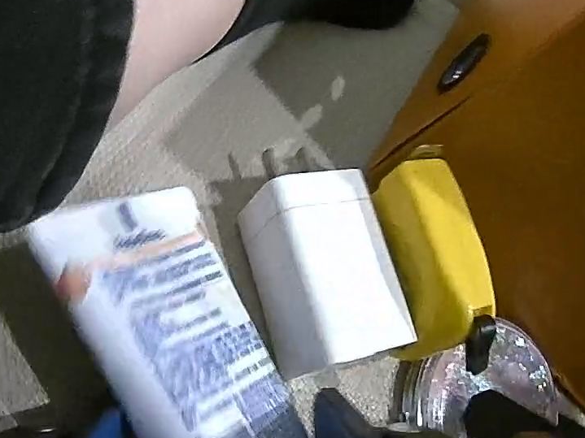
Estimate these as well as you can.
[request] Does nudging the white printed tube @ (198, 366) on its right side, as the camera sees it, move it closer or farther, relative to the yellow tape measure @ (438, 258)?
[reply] Farther
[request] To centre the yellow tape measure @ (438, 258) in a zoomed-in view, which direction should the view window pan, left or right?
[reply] Right
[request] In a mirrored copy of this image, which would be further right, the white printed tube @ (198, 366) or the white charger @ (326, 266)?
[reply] The white printed tube
